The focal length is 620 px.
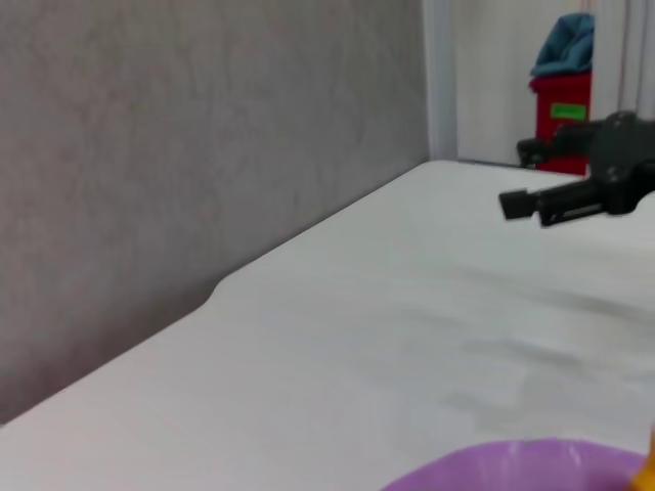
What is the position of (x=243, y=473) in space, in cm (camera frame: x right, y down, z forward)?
(-4.0, 11.7, 32.5)

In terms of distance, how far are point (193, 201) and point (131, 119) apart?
84 mm

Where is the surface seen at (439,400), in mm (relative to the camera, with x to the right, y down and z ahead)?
(68, 87, 359)

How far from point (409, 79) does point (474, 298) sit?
335 mm

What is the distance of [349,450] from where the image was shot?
33.0 cm

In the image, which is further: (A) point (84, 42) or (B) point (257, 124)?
(B) point (257, 124)

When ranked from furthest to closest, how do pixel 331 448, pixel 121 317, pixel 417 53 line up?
pixel 417 53
pixel 121 317
pixel 331 448

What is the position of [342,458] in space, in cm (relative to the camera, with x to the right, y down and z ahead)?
(1.1, 11.0, 32.7)

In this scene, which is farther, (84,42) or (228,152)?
(228,152)

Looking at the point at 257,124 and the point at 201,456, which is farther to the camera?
the point at 257,124

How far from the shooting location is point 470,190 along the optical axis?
2.079 ft

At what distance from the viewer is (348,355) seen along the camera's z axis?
15.98 inches

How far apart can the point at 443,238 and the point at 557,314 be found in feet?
0.46

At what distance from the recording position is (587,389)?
35.2cm

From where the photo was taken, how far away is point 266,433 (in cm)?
35.0

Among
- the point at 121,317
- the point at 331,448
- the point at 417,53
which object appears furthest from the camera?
the point at 417,53

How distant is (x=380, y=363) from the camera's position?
394 mm

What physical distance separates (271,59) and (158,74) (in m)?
0.12

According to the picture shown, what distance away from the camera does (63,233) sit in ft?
1.38

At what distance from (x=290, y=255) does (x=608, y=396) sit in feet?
0.94

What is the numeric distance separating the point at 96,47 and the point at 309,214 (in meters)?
0.26

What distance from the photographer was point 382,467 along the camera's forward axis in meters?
0.32

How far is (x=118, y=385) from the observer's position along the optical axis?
40.9cm
